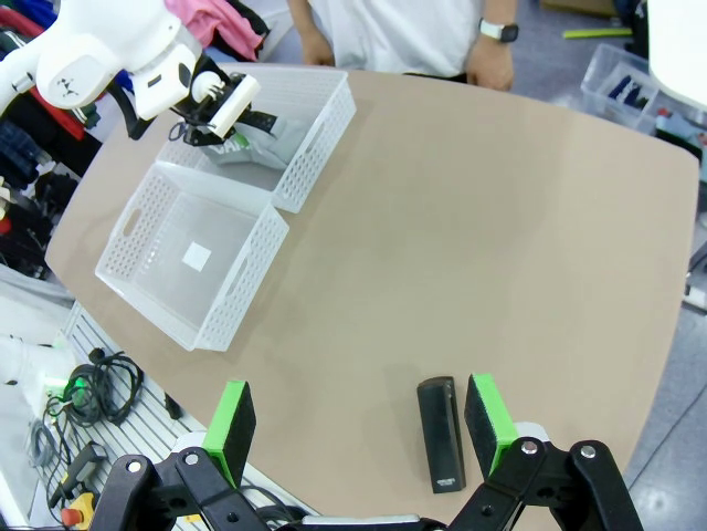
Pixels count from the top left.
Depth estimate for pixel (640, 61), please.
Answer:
Maybe 49.2 inches.
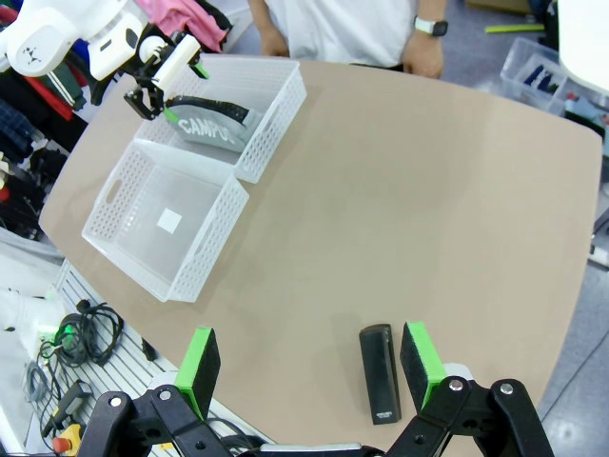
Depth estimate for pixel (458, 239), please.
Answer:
Maybe 16.4 inches.
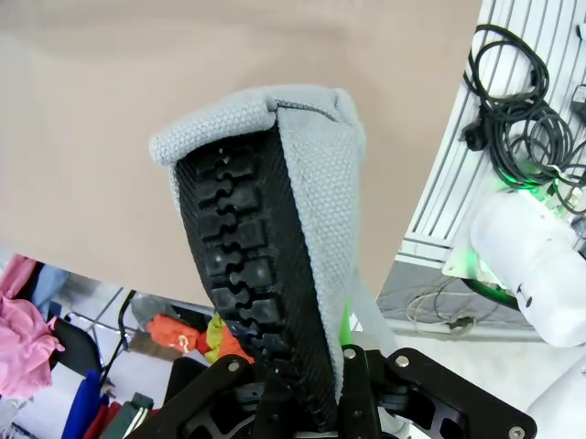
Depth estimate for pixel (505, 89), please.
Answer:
Maybe 15.2 inches.
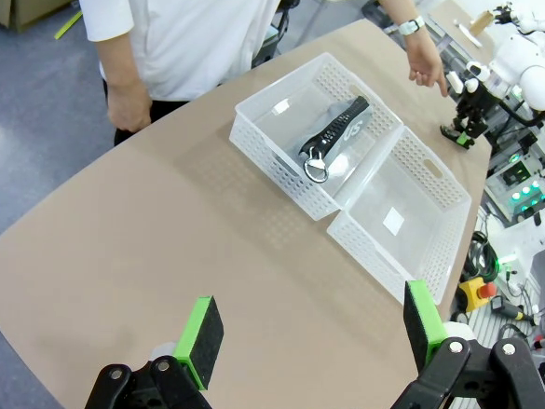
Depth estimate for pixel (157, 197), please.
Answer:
Maybe 17.3 inches.
